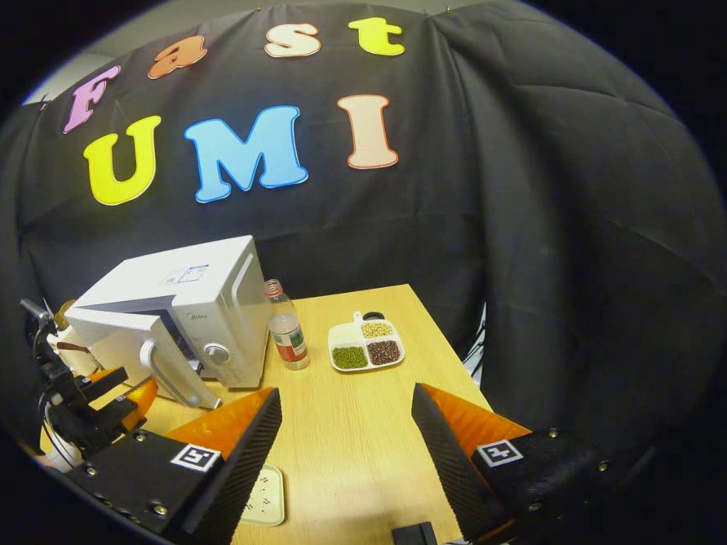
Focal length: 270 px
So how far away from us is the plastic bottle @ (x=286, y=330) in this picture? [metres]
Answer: about 0.455 m
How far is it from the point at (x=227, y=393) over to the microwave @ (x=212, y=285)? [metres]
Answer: about 0.262 m
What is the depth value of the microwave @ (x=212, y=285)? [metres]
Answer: about 0.361 m
